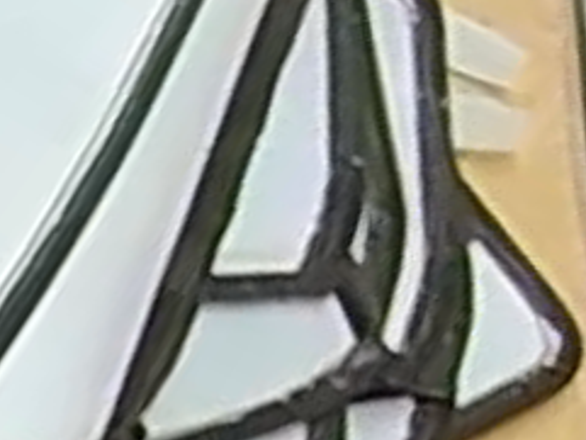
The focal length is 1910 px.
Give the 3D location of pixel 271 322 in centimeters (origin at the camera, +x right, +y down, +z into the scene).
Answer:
(-0.5, 2.5, 46.9)

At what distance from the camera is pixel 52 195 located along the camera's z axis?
477 millimetres

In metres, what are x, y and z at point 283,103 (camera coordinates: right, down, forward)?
(-0.003, -0.031, 0.504)

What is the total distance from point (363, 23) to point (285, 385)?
0.120m

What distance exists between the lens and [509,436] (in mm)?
472

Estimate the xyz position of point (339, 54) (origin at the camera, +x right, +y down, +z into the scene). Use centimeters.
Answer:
(1.3, -4.5, 52.1)

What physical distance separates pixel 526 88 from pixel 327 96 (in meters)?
0.072

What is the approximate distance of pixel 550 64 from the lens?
0.556 meters

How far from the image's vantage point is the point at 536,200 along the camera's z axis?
52.6cm

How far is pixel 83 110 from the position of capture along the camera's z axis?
49.3 cm

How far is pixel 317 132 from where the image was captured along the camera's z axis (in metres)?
0.502

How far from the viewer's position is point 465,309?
1.562 ft

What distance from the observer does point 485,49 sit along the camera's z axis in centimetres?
55.7

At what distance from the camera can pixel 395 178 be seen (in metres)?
0.503
